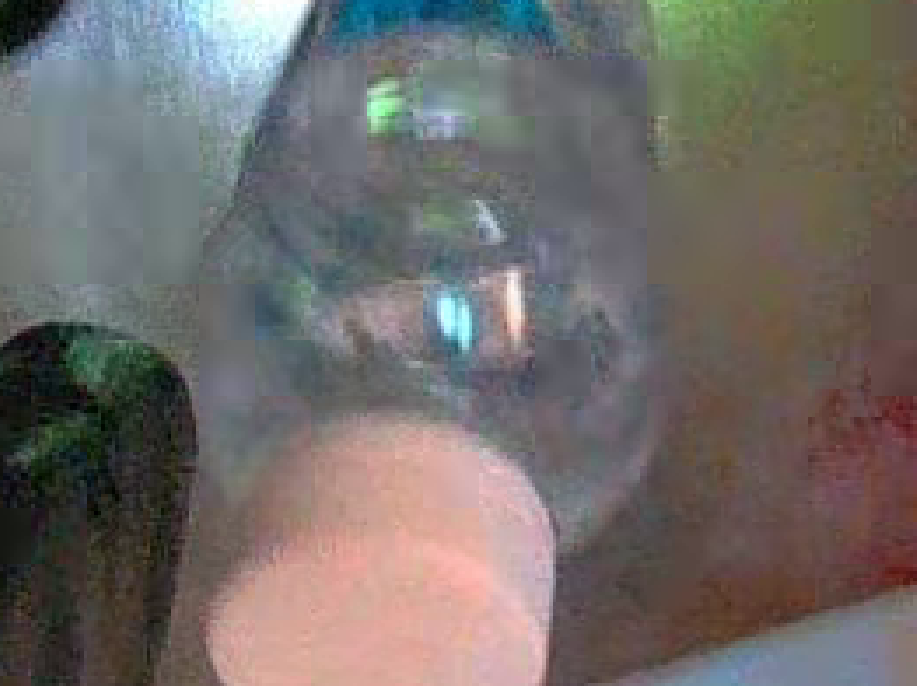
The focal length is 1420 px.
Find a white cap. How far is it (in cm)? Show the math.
Location: (383, 603)
Edge pixels: (232, 577), (549, 604)
Apparent size = √((549 − 232)² + (604 − 577)²) = 318 px
Actual size ≈ 2.3 cm
Distance from the camera = focal length × actual size ÷ apparent size = 1420 × 2.3 ÷ 318 = 10.3 cm
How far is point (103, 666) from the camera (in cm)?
8.3
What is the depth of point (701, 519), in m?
0.169
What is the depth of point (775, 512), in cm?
16.9
